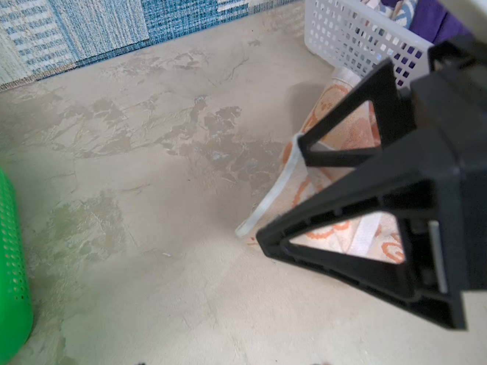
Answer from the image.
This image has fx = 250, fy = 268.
Question: If I add a logo on one half, which half makes it overlap the part of the white basket at (350, 34), right or left?
A. right
B. left
Answer: A.

Question: Hooking the white basket at (350, 34) and towing it rightward across the picture would take it which way, toward the centre or away from the centre?
A. away from the centre
B. toward the centre
Answer: A.

